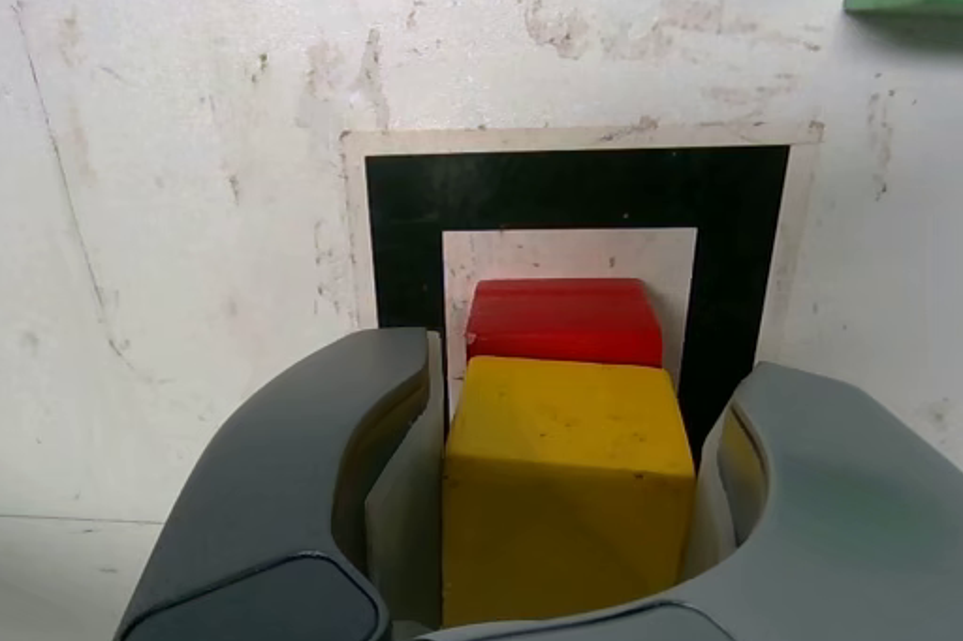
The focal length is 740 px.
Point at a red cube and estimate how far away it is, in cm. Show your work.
Location: (565, 320)
Edge pixels: (468, 314), (660, 324)
Apparent size = √((660 − 468)² + (324 − 314)²) = 192 px
Actual size ≈ 4.1 cm
Depth = focal length × actual size / apparent size = 740 × 4.1 / 192 = 15.8 cm
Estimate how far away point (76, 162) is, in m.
0.185
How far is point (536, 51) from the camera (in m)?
0.159
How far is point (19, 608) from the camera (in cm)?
26.7
